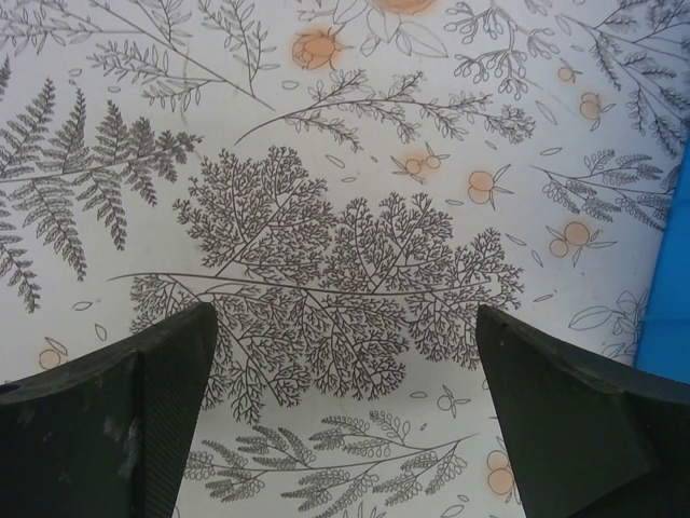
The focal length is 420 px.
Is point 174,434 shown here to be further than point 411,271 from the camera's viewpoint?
No

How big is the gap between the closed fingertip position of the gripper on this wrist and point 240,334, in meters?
0.04

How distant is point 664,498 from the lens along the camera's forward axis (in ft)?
0.23

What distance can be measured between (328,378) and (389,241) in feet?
0.20

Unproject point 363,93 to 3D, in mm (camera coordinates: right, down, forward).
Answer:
(10, -72, 183)

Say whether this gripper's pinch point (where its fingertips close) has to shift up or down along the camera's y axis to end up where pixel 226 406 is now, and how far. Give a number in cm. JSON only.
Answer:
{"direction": "down", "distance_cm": 3.6}

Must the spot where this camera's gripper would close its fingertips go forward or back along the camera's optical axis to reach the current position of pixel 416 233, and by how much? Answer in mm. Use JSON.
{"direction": "forward", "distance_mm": 26}

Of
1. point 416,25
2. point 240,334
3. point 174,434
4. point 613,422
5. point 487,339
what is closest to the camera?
point 613,422

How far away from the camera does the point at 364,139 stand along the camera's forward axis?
18.0cm

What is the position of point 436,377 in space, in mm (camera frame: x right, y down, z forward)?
(38, 46, 167)

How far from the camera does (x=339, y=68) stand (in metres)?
0.18

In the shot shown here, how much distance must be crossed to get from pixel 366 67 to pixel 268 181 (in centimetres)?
6.8

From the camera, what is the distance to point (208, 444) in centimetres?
15.4

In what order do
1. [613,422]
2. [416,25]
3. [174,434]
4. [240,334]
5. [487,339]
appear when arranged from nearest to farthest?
[613,422]
[174,434]
[487,339]
[240,334]
[416,25]

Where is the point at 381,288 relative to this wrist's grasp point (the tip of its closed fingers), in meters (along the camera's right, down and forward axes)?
(0.015, -0.007, 0.021)

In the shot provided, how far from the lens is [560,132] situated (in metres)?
0.19

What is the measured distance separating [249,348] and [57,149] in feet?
0.36

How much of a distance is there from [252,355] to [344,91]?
11.7cm

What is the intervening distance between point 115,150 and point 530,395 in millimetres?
171

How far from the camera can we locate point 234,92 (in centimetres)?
17.7

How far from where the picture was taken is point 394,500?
0.517 feet

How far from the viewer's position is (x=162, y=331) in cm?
10.8

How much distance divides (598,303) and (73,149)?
8.88 inches

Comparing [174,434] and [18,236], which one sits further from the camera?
[18,236]

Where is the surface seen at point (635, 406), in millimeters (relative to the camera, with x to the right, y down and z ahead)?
(52, 26, 73)

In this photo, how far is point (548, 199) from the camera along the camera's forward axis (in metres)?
0.18

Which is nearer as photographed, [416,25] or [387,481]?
[387,481]
